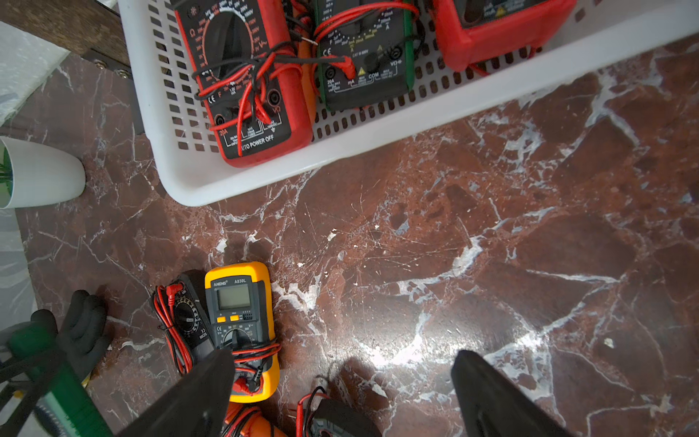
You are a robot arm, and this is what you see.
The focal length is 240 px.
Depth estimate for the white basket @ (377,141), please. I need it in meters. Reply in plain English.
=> About 0.139 metres from the camera.
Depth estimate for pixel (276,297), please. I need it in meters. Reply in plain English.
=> About 0.299 metres from the camera.
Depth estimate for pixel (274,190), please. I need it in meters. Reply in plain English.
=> About 0.289 metres from the camera.
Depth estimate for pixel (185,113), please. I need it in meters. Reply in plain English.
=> About 0.217 metres from the camera.
